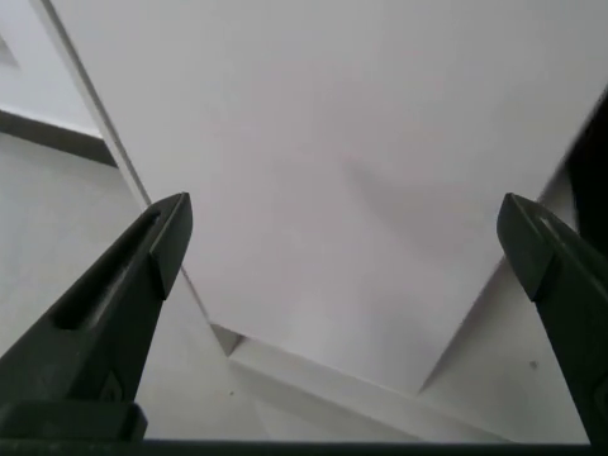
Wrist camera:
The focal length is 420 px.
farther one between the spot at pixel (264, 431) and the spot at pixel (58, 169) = spot at pixel (58, 169)
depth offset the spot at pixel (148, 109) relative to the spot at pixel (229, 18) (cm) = 7.2
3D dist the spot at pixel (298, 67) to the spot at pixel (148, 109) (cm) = 11.9
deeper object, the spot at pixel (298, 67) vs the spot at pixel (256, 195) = spot at pixel (256, 195)
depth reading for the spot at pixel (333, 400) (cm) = 61.0
